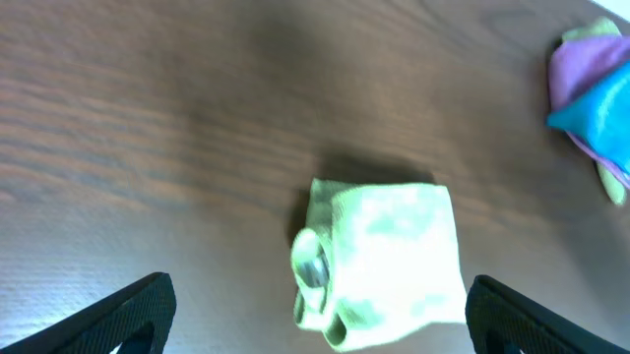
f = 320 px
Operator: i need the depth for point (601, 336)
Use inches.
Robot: 17.1 inches
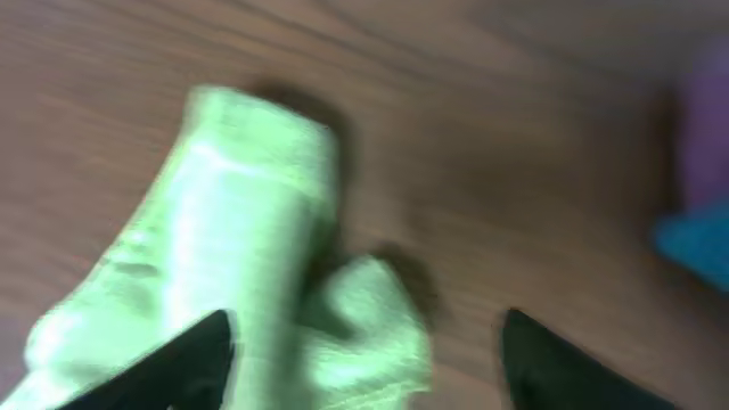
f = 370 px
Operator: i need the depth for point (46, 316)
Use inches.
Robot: 7.9 inches
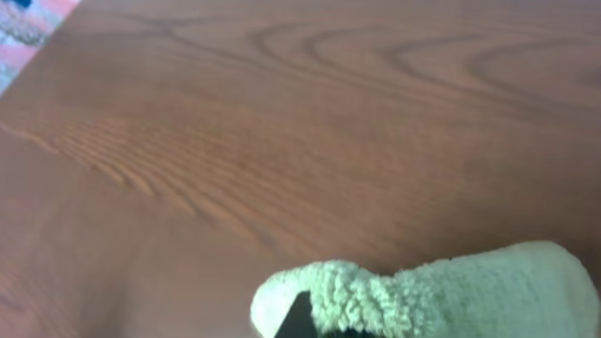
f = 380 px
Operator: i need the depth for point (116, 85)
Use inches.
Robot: 23.7 inches
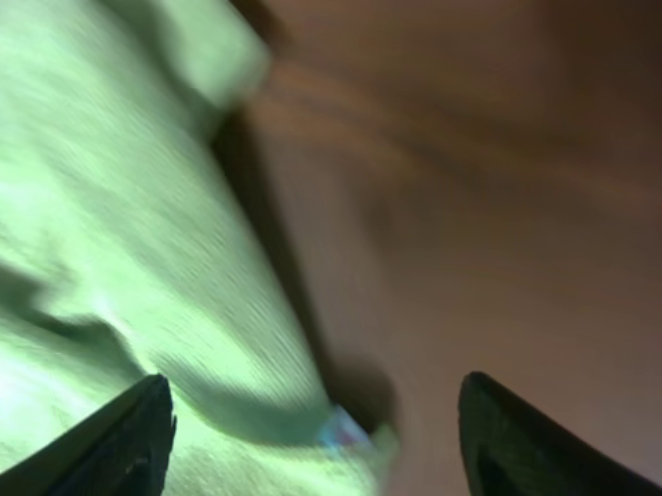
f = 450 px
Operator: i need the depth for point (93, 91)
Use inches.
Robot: 7.3 inches
